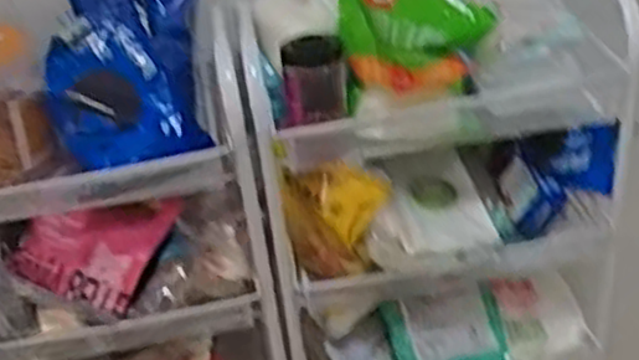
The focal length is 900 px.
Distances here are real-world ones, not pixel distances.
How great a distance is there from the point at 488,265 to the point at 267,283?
0.256m

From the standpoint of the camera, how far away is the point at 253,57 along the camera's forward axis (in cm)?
95.7

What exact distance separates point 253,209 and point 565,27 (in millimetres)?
391

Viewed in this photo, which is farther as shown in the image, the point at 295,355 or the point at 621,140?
the point at 295,355

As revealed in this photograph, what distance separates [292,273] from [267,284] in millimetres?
33

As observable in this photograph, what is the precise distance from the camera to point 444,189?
3.544ft

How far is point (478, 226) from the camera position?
1.050 m

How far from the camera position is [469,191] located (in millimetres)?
1082

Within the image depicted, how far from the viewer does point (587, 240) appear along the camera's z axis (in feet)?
3.453

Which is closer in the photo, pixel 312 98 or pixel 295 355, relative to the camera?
pixel 312 98

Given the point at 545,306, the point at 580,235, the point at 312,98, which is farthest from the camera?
the point at 545,306

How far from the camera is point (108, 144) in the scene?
953 millimetres

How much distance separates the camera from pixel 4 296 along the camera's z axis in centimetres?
100.5

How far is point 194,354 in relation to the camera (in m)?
1.130

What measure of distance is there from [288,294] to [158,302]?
15.3 cm

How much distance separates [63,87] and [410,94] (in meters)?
0.358

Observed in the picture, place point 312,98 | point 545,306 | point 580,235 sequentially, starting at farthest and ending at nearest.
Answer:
point 545,306 > point 580,235 > point 312,98

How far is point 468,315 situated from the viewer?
3.786 ft

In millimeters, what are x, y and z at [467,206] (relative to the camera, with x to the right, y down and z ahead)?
(173, 31, 1048)

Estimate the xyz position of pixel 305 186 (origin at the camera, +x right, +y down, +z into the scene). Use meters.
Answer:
(-0.015, 0.008, 0.988)

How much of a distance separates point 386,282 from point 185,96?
31.6 centimetres

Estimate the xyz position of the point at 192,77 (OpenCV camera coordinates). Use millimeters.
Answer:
(-143, -115, 1016)
